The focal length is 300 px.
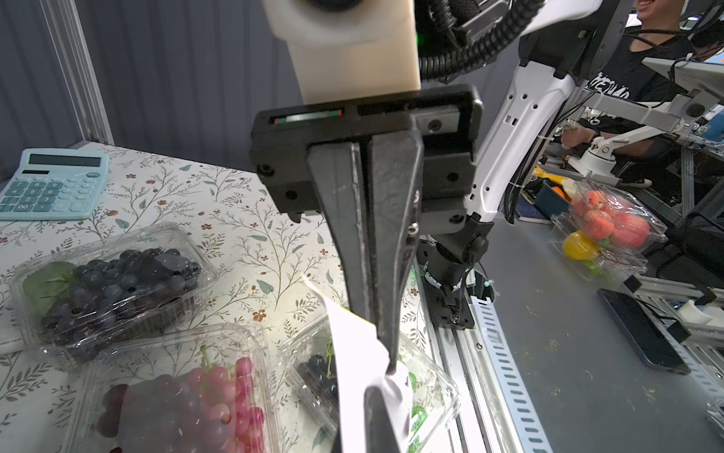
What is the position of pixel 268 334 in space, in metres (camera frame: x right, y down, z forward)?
(-0.124, 0.135, 0.395)

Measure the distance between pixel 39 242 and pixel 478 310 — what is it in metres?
0.678

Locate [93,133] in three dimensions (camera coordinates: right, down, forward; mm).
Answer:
(-626, -202, 700)

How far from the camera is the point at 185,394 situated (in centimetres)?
27.6

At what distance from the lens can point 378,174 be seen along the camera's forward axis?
0.355ft

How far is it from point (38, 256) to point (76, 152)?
22.2cm

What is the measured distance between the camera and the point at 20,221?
452 mm

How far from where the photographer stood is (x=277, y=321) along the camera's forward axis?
413mm

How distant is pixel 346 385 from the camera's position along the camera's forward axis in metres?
0.070

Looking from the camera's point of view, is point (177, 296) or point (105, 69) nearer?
point (177, 296)

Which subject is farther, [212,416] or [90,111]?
[90,111]

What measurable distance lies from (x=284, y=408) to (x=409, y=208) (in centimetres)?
31.4

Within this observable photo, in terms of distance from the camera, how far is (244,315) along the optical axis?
410mm

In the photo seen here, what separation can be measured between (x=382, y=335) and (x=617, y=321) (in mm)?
675

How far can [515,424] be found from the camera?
37.0cm

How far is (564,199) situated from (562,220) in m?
0.101

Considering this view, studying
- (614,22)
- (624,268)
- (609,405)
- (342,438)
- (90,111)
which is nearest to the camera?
(342,438)

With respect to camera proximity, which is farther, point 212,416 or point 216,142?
point 216,142

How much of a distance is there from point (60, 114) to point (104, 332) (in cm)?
59.2

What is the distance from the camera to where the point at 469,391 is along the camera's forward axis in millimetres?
397

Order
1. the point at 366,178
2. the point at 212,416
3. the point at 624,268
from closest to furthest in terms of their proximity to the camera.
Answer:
the point at 366,178
the point at 212,416
the point at 624,268

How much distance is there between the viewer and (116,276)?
1.118 ft

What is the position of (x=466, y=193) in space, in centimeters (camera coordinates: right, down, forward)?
(4.8, -1.4, 13.9)
